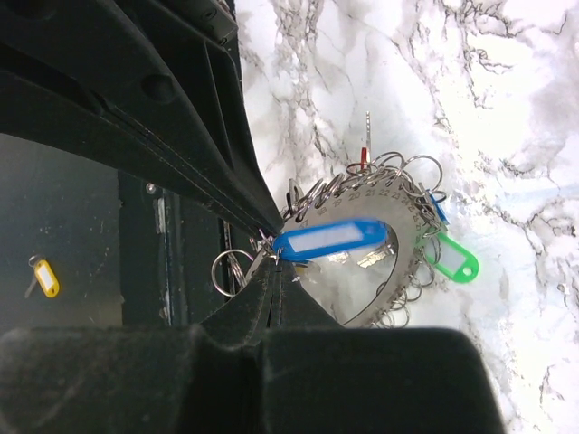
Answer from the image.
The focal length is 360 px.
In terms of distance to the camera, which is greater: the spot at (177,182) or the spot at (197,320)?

The spot at (197,320)

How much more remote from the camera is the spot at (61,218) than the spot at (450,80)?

5.9 inches

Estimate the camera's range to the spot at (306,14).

12.9 inches

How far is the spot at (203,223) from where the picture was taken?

13.4 inches

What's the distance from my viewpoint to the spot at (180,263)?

13.5 inches

